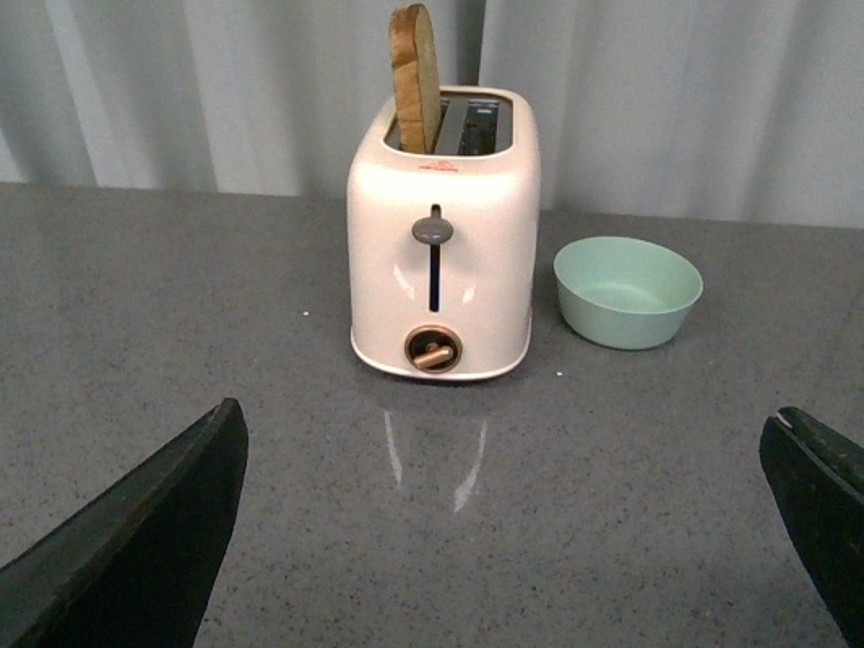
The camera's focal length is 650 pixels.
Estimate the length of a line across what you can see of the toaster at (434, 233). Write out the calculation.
Physical size ≈ 12.2 cm
Endpoints: (348, 233), (536, 233)
Apparent size = 536 − 348 = 188 px
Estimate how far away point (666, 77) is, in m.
0.64
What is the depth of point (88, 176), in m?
0.77
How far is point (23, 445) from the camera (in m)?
0.42
